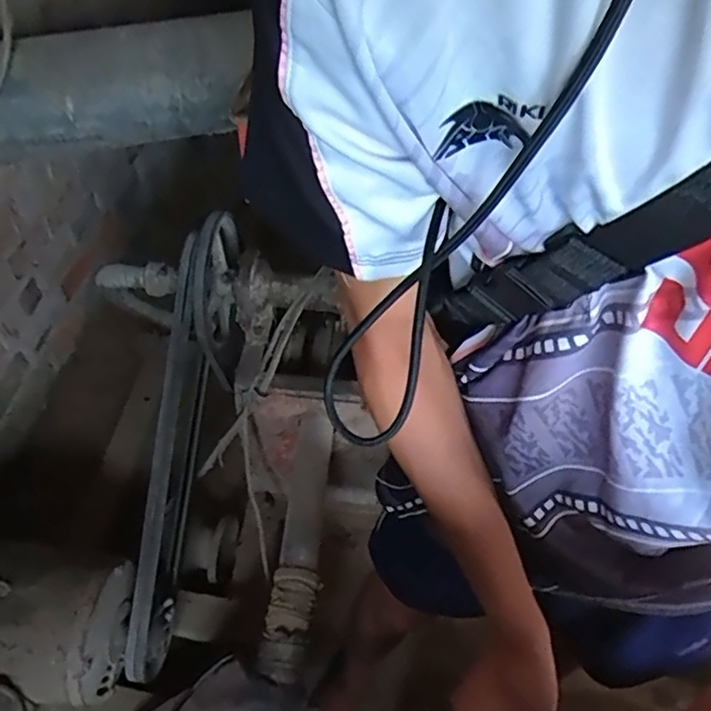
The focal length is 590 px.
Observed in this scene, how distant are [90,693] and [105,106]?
1041 mm

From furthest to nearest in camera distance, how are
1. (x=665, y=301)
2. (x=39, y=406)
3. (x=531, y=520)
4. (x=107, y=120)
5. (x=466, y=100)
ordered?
(x=39, y=406), (x=107, y=120), (x=531, y=520), (x=665, y=301), (x=466, y=100)

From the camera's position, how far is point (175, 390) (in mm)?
1036

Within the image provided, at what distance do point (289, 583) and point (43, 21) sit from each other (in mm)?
1348

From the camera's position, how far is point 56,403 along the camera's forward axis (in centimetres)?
167.7

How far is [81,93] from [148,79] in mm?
122

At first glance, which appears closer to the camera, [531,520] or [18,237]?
[531,520]

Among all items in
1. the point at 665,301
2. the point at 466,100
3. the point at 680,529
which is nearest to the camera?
the point at 466,100

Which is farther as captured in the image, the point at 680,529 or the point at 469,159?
the point at 680,529

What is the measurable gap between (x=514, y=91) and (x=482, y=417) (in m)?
0.259

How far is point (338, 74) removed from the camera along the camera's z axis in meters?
0.229

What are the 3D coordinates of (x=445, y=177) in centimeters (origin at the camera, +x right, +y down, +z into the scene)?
(3.8, -7.6, 26.9)

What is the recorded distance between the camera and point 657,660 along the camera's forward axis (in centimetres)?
62.3

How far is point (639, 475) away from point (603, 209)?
168 millimetres

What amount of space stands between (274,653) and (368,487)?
517mm

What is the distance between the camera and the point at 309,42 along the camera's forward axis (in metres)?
0.222

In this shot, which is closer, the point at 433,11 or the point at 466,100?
the point at 433,11

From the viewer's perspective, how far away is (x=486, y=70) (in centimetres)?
23.2

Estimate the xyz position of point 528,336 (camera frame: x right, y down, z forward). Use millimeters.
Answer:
(111, -11, 402)

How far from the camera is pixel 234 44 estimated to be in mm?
1170

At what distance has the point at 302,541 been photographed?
99.5 cm

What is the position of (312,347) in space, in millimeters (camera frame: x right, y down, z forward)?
(-97, -15, 1300)

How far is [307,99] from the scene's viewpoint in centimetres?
24.3
